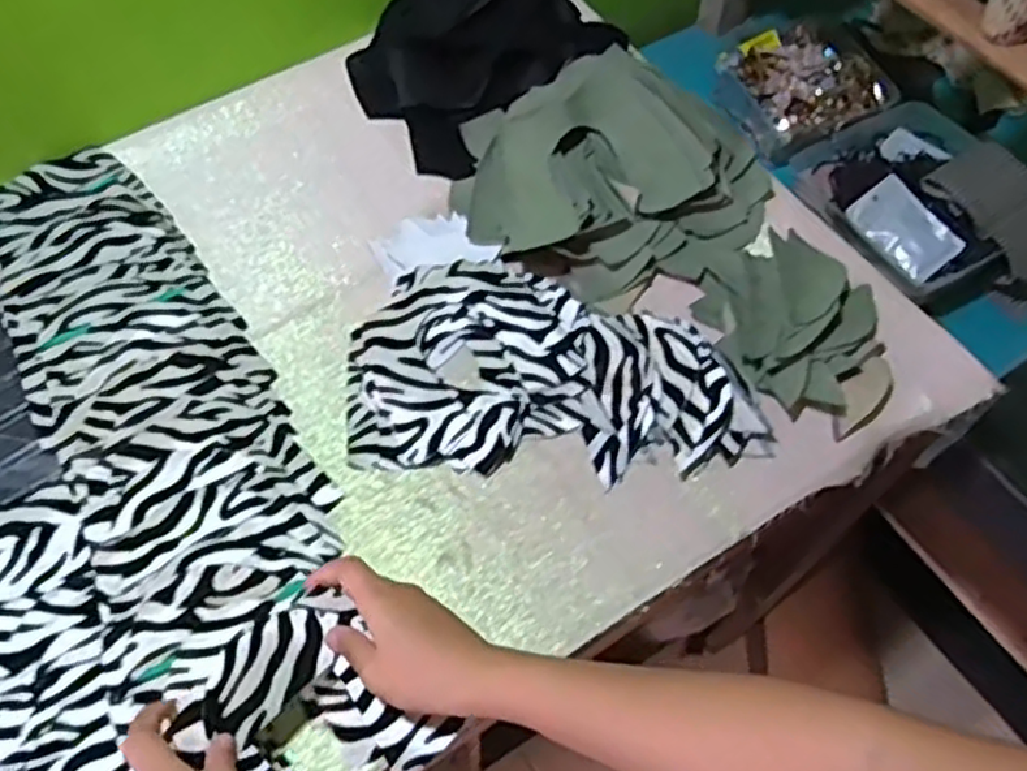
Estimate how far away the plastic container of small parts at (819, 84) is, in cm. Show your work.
Edges: (729, 116), (863, 44)
Actual size ≈ 17.1 cm
Size in pixels = √((863 - 729)² + (116 - 44)²) = 152 px
Focal length ≈ 880 px
Distance from the camera = focal length · actual size / size in pixels = 880 · 17.1 / 152 = 99.0 cm
